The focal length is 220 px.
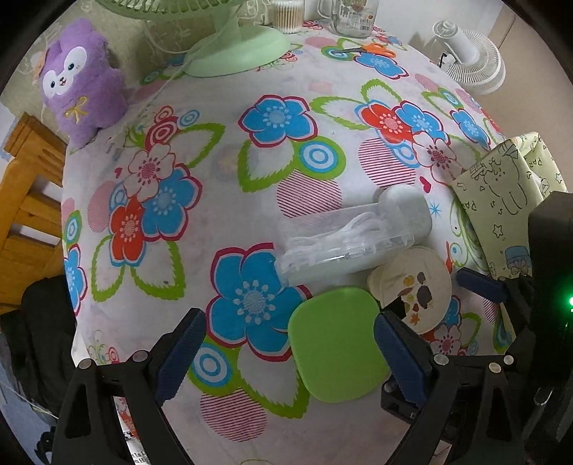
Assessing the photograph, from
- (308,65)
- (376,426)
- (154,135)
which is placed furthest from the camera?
(308,65)

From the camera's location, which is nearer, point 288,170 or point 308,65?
point 288,170

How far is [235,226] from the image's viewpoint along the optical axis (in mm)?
176

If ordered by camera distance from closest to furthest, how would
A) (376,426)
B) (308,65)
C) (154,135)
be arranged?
1. (376,426)
2. (154,135)
3. (308,65)

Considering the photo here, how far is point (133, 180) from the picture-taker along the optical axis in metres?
0.190

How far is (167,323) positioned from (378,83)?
37.0cm

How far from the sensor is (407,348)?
75mm

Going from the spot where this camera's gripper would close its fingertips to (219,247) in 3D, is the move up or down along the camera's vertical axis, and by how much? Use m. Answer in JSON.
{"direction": "up", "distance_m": 0.037}

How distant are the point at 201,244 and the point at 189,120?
15.4 cm

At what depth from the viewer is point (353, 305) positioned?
0.156 meters

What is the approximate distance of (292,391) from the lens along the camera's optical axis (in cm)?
14.8

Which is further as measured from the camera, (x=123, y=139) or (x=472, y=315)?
(x=123, y=139)

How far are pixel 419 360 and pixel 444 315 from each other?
118 mm

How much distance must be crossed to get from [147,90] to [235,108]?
0.197m

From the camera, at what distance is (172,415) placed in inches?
5.55

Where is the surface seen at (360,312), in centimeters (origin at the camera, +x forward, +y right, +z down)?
(15.5, 5.4, 4.7)

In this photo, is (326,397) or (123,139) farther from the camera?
(123,139)

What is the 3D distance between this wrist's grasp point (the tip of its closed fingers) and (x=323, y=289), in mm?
44

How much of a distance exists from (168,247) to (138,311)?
0.067 metres

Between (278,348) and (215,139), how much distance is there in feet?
0.671

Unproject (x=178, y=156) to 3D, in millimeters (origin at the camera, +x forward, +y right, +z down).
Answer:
(194, -115, -98)

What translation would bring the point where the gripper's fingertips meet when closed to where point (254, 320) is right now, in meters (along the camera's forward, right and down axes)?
(0.031, -0.026, 0.019)

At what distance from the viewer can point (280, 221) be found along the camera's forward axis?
0.578 feet

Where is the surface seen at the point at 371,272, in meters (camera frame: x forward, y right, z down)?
(0.166, 0.066, 0.018)

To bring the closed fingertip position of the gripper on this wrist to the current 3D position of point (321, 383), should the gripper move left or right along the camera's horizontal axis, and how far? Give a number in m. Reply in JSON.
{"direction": "right", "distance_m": 0.025}

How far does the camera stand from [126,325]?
15.9 cm

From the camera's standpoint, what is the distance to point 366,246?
0.119m
